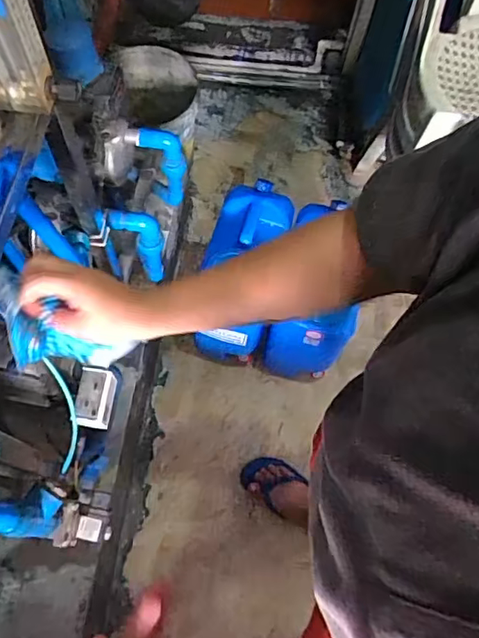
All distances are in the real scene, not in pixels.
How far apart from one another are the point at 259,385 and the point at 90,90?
81.7 cm

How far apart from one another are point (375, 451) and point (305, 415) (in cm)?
105.5

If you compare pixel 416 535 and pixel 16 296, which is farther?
pixel 16 296

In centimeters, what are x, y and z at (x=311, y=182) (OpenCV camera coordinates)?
(21.9, -42.7, 162.7)

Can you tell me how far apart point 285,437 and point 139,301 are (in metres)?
0.944

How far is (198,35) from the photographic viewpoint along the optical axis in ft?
5.411

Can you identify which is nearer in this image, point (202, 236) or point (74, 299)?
point (74, 299)

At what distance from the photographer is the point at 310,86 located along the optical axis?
5.468 ft

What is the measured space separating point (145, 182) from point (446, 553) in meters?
1.069

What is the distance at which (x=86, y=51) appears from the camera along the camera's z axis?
0.863m

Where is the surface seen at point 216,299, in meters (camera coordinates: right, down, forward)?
(-0.022, -0.020, 0.484)

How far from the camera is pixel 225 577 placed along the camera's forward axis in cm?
124.5

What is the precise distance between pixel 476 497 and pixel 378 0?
5.075 feet

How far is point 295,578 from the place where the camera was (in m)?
1.255

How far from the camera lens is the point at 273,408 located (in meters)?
1.370

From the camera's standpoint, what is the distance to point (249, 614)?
1.223 meters

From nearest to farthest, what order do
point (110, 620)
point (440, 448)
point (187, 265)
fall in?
point (440, 448) → point (110, 620) → point (187, 265)

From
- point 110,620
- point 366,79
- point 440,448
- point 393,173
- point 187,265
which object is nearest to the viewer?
point 440,448

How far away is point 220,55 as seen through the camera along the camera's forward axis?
65.29 inches

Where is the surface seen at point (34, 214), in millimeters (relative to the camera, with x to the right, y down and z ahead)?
(-264, -135, 657)

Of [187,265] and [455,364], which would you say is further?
[187,265]

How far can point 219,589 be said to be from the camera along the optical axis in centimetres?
123.5

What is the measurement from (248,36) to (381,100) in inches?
19.54
